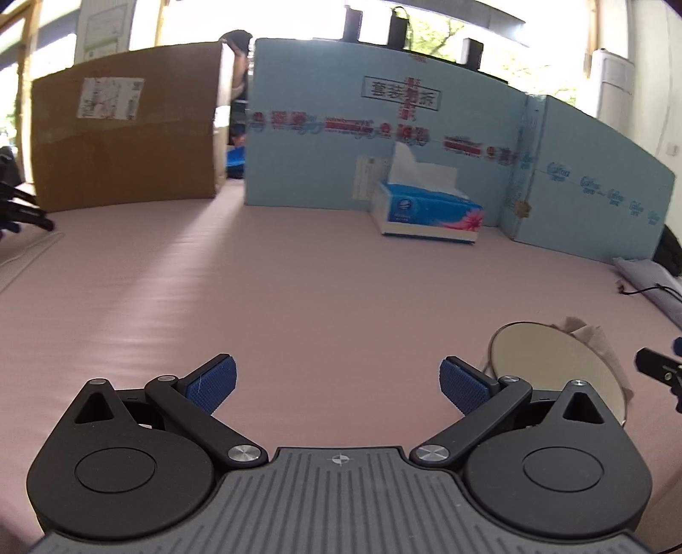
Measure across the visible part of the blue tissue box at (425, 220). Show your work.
True size ≈ 6.9 cm
Endpoints: (424, 237), (429, 190)
Size in pixels = sqrt((429 - 424)^2 + (237 - 190)^2) = 47 px
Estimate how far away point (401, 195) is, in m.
0.417
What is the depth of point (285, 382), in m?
0.207
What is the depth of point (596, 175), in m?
0.434
